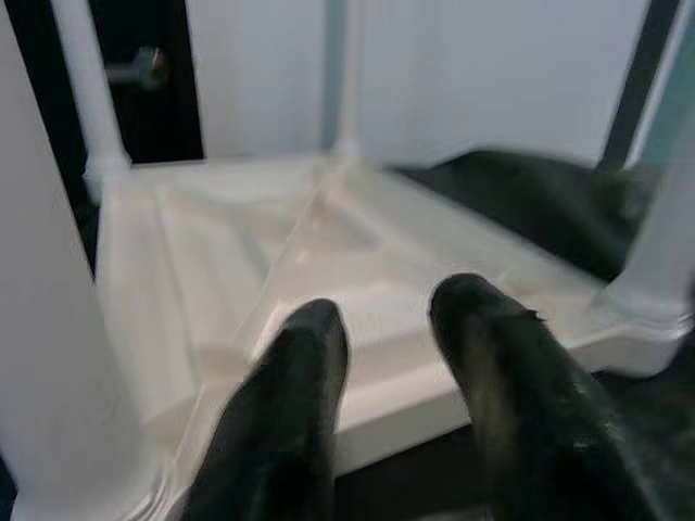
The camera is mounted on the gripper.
Which is more close to camera, the point at <332, 332> or the point at <350, 17>?
The point at <332, 332>.
Which is more close to camera, the point at <225, 151> or the point at <341, 63>?
The point at <341, 63>.
Which is more close to camera, the point at <592, 135> or the point at <664, 401>?
The point at <664, 401>.
What's the spatial distance between the point at <303, 316> and the point at <341, 63>?
0.625 m.
